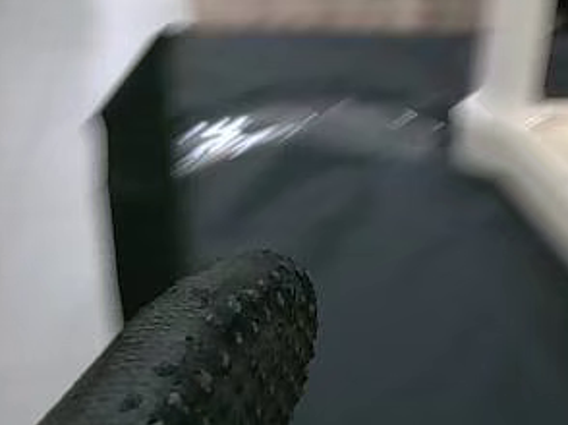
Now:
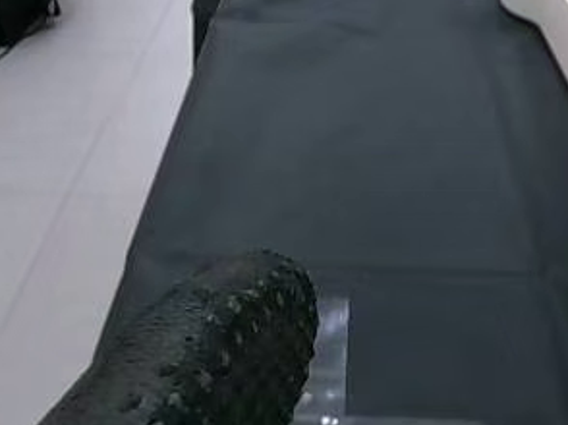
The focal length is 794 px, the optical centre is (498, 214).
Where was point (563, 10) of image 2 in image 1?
[536, 164]
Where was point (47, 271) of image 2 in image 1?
out of view
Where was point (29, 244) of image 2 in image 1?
out of view
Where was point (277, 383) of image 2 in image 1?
on the gripper
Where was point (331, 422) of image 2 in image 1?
out of view
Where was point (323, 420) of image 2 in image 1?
out of view
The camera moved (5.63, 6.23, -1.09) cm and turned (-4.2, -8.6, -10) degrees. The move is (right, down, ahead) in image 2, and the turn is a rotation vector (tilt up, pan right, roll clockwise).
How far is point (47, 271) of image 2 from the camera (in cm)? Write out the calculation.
Match in image 1: out of view, so can't triangulate
Depth by eye ≈ 100.5 cm
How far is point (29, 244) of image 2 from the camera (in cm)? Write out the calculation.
Match in image 1: out of view, so can't triangulate
Depth by eye ≈ 103.2 cm
